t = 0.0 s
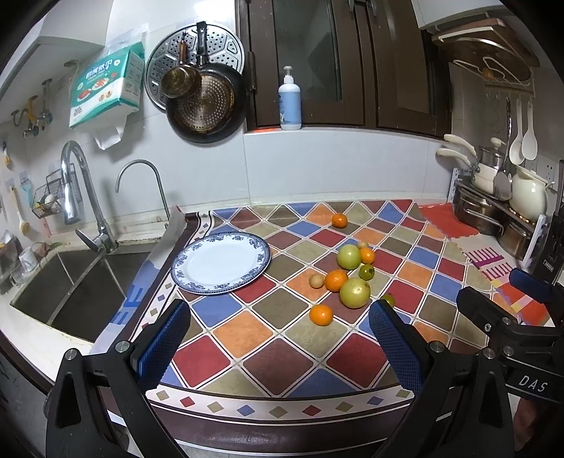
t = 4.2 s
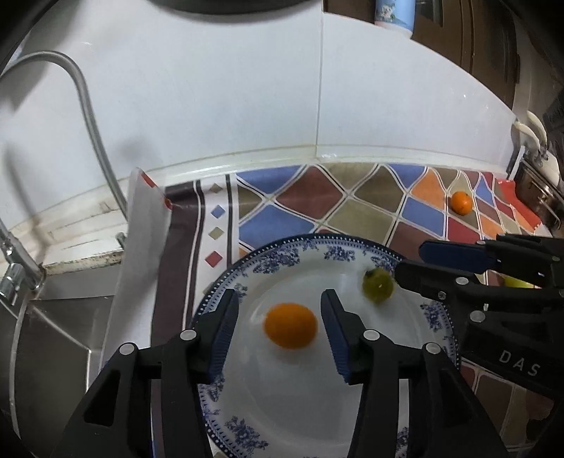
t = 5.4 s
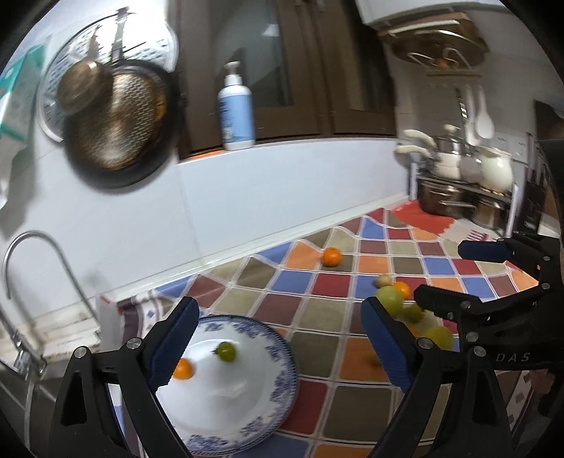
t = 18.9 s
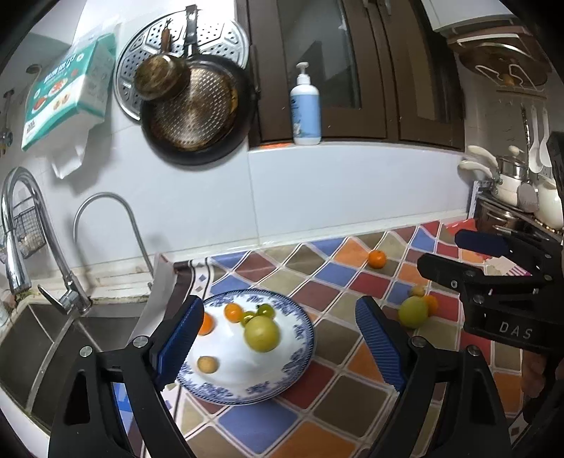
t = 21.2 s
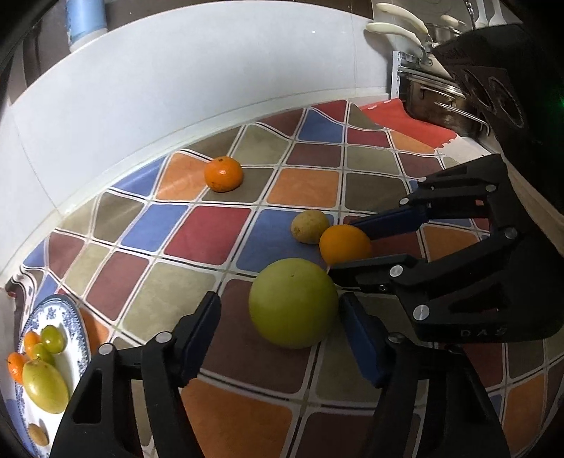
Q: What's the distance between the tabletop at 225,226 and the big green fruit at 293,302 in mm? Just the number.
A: 121
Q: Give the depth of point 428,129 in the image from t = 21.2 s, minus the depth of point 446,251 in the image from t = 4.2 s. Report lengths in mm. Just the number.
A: 220
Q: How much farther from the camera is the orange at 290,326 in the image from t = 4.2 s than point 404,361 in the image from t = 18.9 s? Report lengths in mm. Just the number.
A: 71
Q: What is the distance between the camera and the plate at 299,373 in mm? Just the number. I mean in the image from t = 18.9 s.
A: 226
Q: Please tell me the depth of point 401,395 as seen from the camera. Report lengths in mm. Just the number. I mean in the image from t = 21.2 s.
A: 44
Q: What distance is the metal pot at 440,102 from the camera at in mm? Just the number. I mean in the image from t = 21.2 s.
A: 294
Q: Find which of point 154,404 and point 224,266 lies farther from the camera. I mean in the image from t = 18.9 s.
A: point 224,266
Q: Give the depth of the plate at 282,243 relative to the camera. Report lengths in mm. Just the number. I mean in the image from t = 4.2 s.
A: 206
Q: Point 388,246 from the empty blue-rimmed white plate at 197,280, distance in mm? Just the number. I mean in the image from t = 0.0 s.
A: 431
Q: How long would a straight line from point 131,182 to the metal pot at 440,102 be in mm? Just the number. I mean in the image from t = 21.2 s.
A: 579
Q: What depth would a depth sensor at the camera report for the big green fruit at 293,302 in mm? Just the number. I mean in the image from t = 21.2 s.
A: 94
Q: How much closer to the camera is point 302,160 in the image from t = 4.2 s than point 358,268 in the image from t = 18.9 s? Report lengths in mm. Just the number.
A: 172
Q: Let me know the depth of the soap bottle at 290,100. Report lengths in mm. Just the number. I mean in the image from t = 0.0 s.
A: 490
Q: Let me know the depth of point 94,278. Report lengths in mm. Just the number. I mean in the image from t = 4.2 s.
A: 206
